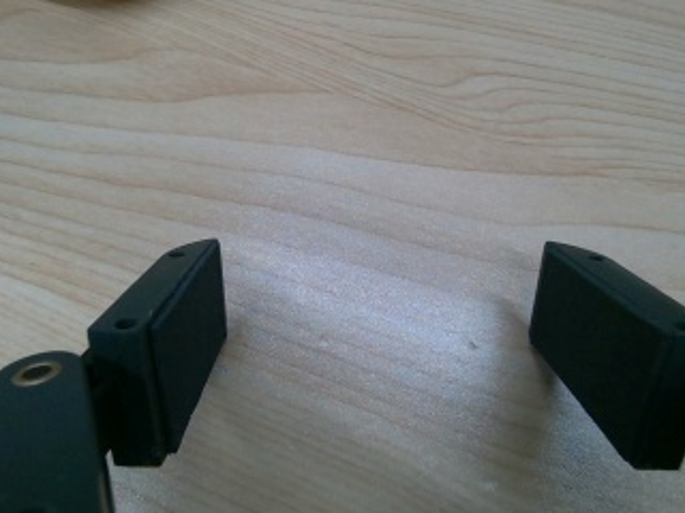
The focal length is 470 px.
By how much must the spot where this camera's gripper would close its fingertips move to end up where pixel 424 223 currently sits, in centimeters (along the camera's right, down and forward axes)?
(1.2, -1.5, 0.5)

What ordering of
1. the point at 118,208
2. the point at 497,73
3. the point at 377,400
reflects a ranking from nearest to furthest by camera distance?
the point at 377,400
the point at 118,208
the point at 497,73

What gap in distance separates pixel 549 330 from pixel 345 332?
0.137 feet

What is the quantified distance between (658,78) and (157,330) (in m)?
0.161

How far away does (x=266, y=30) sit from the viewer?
15.3 cm

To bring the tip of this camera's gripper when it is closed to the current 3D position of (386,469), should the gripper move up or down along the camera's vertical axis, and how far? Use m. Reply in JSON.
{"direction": "down", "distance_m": 0.035}

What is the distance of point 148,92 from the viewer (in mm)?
139

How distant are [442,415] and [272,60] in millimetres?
115

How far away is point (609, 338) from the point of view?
0.069 m

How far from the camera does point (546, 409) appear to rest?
96mm

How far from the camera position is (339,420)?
9.5cm

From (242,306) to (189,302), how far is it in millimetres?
32

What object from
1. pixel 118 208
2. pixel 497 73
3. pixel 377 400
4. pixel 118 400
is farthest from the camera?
pixel 497 73

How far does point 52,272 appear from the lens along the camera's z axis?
111mm

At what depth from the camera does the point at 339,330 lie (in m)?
0.104

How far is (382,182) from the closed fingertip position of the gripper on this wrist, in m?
0.029

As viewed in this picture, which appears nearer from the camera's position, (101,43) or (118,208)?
(118,208)

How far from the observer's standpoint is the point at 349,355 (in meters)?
0.101

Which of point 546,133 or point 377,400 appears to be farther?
point 546,133

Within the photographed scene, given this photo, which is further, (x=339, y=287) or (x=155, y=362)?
(x=339, y=287)

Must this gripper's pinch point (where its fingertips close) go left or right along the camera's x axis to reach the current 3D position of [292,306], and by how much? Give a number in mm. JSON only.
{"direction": "left", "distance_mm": 20}

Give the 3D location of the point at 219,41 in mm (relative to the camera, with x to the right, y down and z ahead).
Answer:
(-40, -70, 150)

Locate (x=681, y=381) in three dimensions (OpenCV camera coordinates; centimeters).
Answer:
(4.5, 1.7, 6.1)

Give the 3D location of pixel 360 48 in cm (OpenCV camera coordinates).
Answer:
(0.6, -6.7, 14.9)

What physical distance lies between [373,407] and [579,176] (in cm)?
8.3

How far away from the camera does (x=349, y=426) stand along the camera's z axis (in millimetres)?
94

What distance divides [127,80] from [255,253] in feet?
0.247
